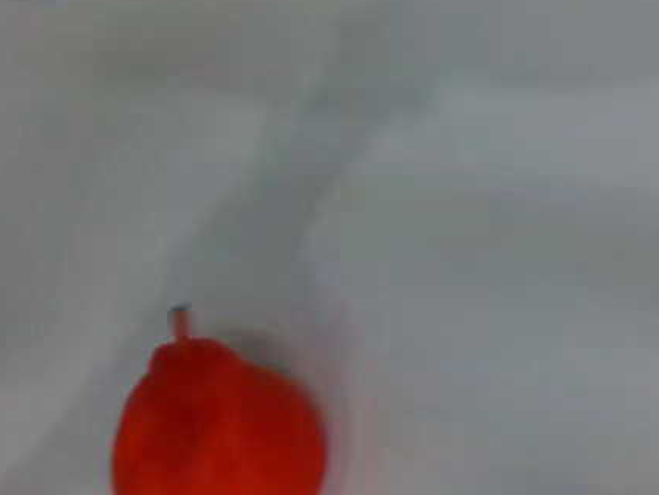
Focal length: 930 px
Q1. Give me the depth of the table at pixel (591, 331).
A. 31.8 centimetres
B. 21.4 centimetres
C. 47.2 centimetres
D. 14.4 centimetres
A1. A

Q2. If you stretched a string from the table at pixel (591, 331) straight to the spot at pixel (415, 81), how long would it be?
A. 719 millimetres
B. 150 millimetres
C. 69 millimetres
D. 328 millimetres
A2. B

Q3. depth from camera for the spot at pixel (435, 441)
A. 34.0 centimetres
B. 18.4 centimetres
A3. A

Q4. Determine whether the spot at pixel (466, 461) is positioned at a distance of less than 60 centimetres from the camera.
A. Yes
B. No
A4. A

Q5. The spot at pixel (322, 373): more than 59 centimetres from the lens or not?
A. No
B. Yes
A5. A

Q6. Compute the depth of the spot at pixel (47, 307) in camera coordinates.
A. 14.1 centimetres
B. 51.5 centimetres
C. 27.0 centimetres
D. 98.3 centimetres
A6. B

